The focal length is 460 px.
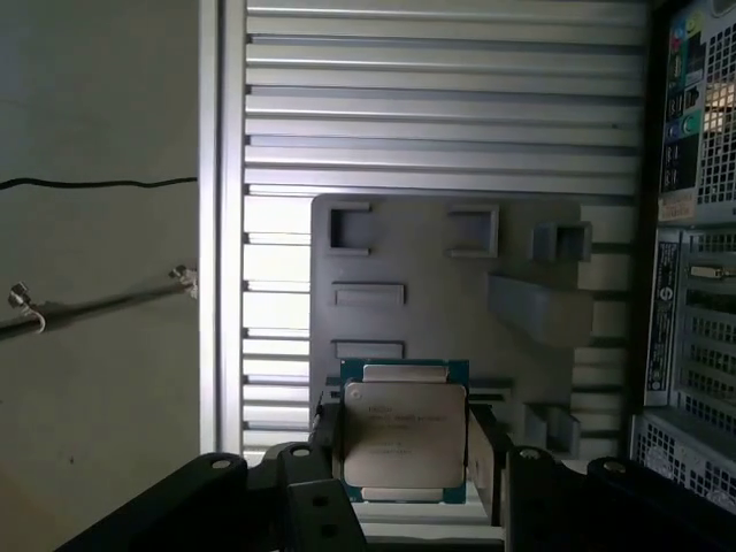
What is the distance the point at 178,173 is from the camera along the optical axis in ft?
3.924

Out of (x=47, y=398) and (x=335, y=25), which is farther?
(x=47, y=398)

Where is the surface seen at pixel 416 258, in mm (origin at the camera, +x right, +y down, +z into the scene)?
(39, -19, 367)

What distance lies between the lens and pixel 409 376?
0.160 meters

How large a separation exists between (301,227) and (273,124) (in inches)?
3.37

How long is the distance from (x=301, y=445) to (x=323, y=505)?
0.029 metres

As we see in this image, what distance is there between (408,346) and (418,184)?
13.2 centimetres

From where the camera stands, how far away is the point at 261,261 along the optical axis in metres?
0.376

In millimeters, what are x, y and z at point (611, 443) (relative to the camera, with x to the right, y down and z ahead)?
(207, 138, 385)

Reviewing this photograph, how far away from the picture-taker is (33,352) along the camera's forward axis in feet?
4.038

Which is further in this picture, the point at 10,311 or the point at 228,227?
the point at 10,311

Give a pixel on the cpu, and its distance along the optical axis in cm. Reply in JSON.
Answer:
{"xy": [405, 431], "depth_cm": 15.8}

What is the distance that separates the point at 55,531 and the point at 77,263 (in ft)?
2.553

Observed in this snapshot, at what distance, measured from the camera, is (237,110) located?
1.201ft

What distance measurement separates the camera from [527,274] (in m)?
0.368

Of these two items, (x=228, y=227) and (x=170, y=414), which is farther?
(x=170, y=414)

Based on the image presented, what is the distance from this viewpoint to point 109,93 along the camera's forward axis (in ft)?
3.888

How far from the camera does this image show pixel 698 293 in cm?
33.1
